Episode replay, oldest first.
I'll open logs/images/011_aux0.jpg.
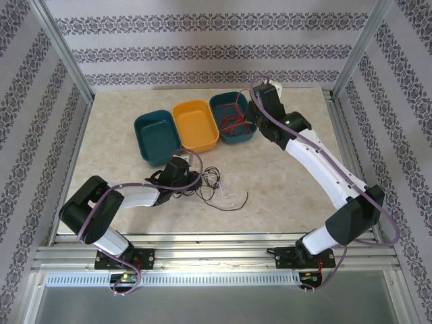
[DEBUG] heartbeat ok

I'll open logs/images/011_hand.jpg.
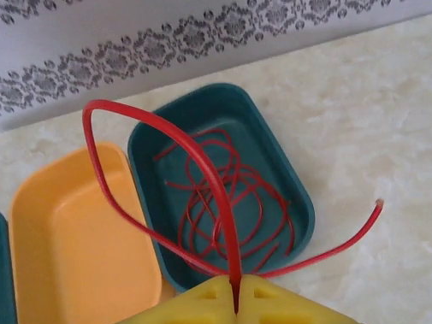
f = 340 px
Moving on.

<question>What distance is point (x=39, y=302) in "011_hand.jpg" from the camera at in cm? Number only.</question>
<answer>38.6</answer>
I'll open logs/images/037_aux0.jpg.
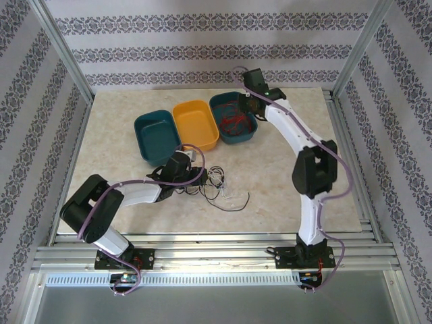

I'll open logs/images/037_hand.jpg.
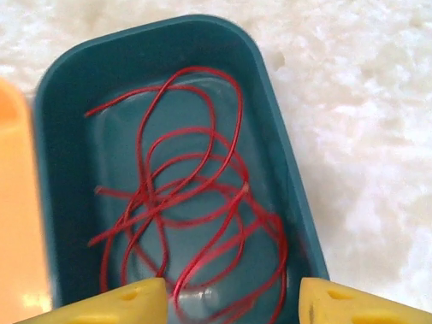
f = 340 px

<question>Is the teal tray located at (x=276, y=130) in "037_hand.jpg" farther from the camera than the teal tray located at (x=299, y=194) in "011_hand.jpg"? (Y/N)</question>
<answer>N</answer>
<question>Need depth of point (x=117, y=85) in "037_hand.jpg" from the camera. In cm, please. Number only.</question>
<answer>29.0</answer>
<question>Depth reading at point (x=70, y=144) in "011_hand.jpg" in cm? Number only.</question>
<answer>54.5</answer>
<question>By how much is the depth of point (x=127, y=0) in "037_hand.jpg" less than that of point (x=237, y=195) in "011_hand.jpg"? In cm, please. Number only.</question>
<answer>8.1</answer>
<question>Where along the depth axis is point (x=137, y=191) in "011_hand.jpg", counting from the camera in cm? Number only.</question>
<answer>38.7</answer>
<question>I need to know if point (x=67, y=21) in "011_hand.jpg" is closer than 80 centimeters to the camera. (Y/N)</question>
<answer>Y</answer>
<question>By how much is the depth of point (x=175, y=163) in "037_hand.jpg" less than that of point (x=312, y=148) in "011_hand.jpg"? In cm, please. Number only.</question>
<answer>14.1</answer>
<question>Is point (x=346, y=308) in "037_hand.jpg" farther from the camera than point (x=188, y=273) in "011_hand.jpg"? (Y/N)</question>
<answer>N</answer>
